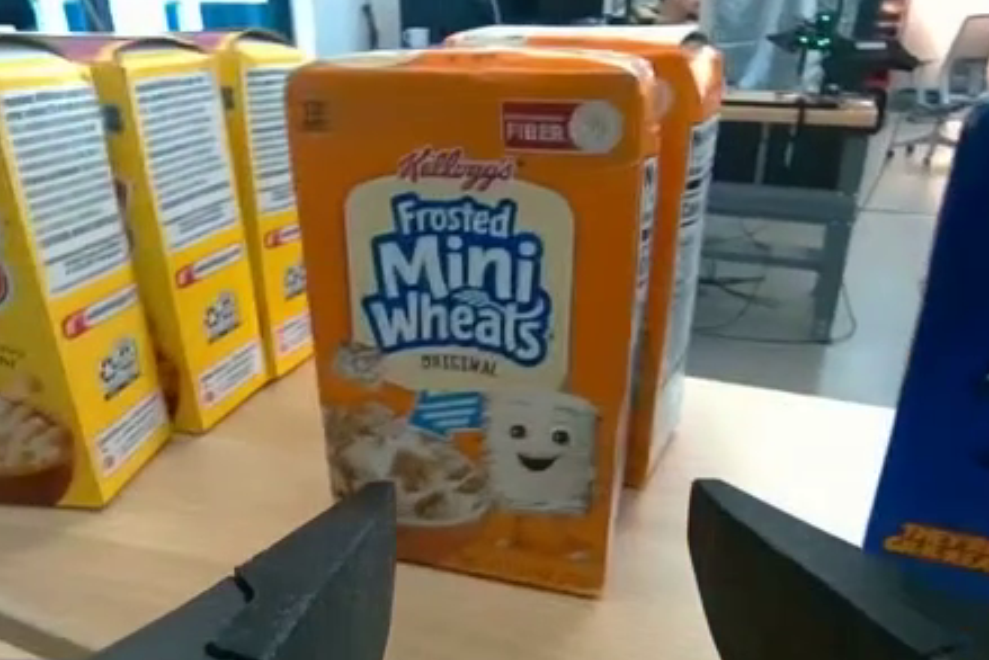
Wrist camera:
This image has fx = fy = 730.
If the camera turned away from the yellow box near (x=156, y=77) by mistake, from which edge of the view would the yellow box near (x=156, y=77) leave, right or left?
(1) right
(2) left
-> (2)
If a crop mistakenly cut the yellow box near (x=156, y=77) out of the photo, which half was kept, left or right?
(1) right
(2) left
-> (1)
